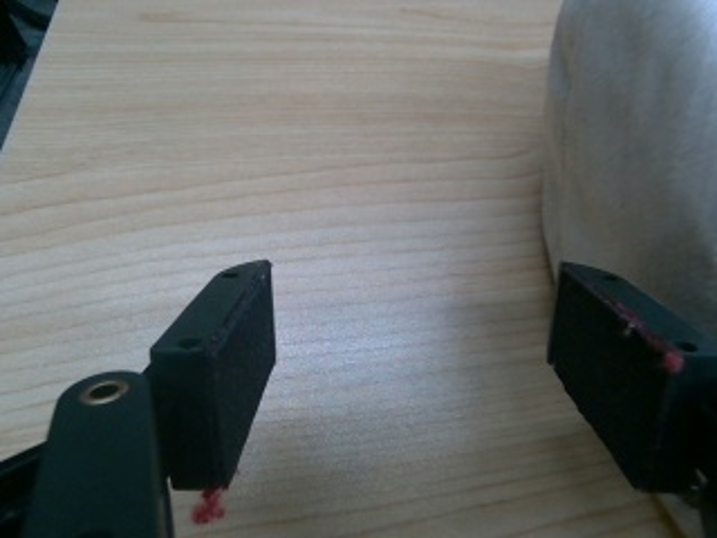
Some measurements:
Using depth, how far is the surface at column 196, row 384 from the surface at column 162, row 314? 0.120 metres
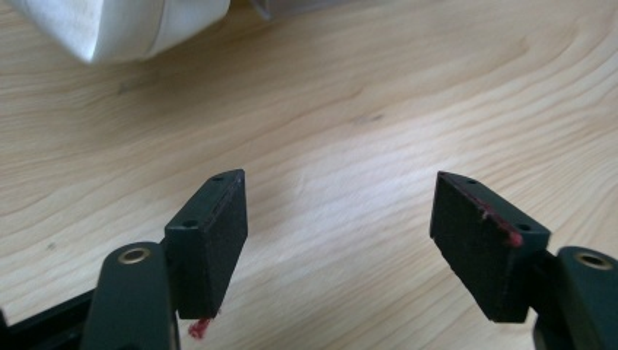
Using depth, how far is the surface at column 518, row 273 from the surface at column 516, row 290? 0.004 metres
